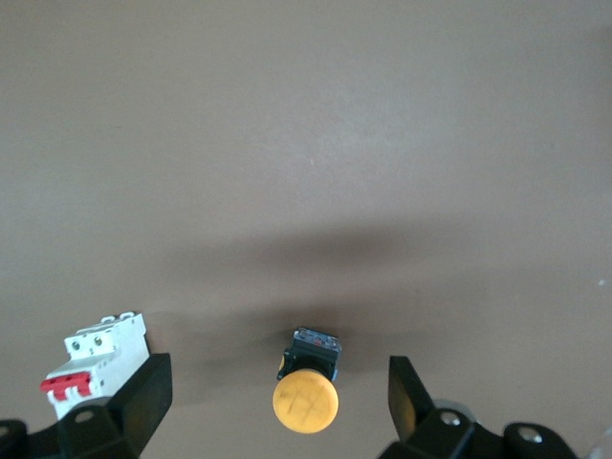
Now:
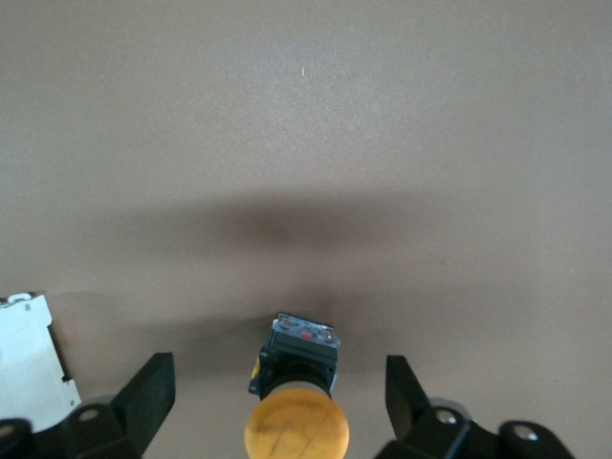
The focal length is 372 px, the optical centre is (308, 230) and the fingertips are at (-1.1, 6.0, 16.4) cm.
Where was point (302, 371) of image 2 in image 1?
[312, 364]
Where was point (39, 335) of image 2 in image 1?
[139, 340]
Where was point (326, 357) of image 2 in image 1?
[331, 357]
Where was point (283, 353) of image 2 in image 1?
[300, 353]
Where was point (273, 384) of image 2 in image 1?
[291, 371]
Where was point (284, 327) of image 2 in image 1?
[302, 337]
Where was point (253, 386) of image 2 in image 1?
[280, 375]
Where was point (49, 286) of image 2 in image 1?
[144, 307]
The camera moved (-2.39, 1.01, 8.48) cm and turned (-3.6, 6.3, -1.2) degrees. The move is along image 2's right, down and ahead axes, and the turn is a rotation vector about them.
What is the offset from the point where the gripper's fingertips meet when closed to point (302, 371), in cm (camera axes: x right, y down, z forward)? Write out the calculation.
In image 1: (312, 364)
Lens distortion: small
Corrected for the turn = (312, 364) rotated by (3.6, -6.3, 1.2) degrees = (269, 338)
Parallax in x = 269 − 302 = -33 px
Pixels from centre = 269 − 308 = -39 px
Depth = (focal length × move right − pixels from centre × move ahead) ÷ parallax = (372 × (-2.39) − (-39) × 8.48) ÷ (-33) = (-889.08 − (-330.72)) ÷ (-33) = -558.36 ÷ (-33) = 16.9 cm
Right of the camera = (x − centre x) × depth ÷ focal length = (302 − 308) × 16.9 ÷ 372 = -0.3 cm
Down from the camera = (y − centre y) × depth ÷ focal length = (371 − 230) × 16.9 ÷ 372 = 6.4 cm
From the fingertips = (right, down, depth) − fingertips = (-0.3, 6.4, 16.9) − (-1.1, 6.0, 16.4) = (0.8, 0.4, 0.5) cm
Is that point where the fingertips would close? yes
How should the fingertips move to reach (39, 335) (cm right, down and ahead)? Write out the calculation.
In image 1: (139, 340)
Lens distortion: small
Corrected for the turn = (139, 340) rotated by (3.6, -6.3, 1.2) degrees = (88, 317)
Parallax in x = 88 − 39 = 49 px
Pixels from centre = 88 − 308 = -220 px
Depth = (focal length × move right − pixels from centre × move ahead) ÷ parallax = (372 × (-2.39) − (-220) × 8.48) ÷ 49 = (-889.08 − (-1865.6)) ÷ 49 = 976.52 ÷ 49 = 19.9 cm
Right of the camera ≈ -14.6 cm
Down from the camera ≈ 5.7 cm
From the fingertips = (right, down, depth) − fingertips = (-14.6, 5.7, 19.9) − (-1.1, 6.0, 16.4) = (-13.5, -0.3, 3.5) cm
Is that point where the fingertips would close? no
